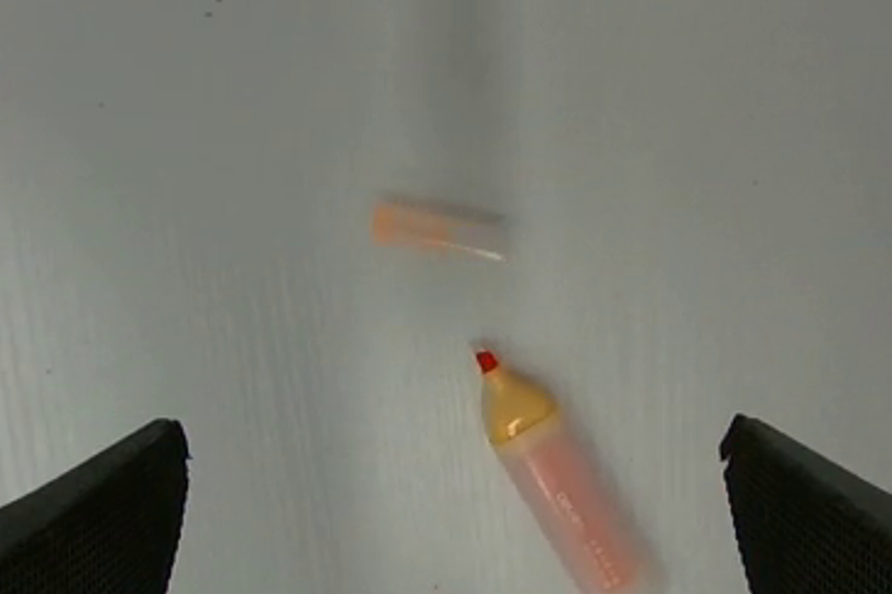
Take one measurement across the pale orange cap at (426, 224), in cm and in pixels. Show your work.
Physical size ~ 4.1 cm
Opposite edges: (372, 217), (510, 237)
Apparent size = sqrt((510 - 372)**2 + (237 - 217)**2) = 139 px
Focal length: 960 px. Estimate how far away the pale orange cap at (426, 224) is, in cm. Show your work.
Depth = focal length * physical size / apparent size = 960 * 4.1 / 139 = 28.3 cm
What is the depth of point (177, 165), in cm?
26.7
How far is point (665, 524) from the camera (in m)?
0.308
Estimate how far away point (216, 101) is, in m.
0.265
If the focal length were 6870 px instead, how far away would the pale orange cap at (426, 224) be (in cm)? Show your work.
Depth = focal length * physical size / apparent size = 6870 * 4.1 / 139 = 202.6 cm
